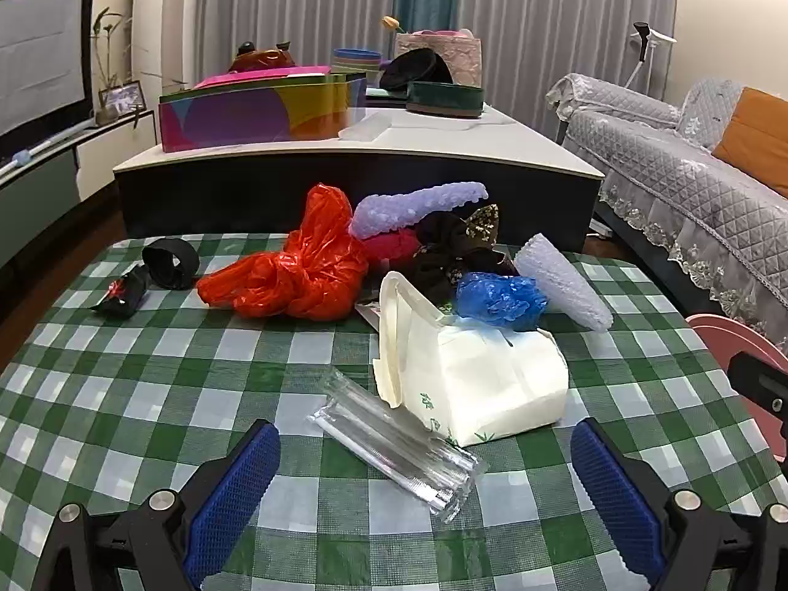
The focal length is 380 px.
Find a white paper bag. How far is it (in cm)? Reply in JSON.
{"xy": [476, 383], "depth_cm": 22.9}
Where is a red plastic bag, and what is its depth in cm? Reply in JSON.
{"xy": [312, 280], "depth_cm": 26.4}
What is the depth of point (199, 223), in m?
0.371
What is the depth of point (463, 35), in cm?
72.4
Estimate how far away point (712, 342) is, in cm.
41.6
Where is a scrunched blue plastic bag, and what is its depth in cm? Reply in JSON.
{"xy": [511, 302], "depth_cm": 23.7}
